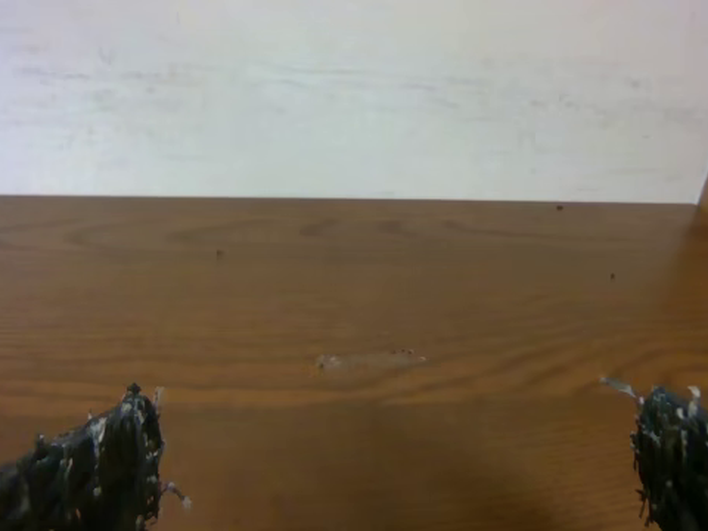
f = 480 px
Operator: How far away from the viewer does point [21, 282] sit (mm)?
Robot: 437
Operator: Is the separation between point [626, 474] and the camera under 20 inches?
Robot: yes
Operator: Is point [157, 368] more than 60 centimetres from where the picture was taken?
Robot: no
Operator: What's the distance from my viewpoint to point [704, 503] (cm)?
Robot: 6.8
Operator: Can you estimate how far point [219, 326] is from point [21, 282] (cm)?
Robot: 19.0
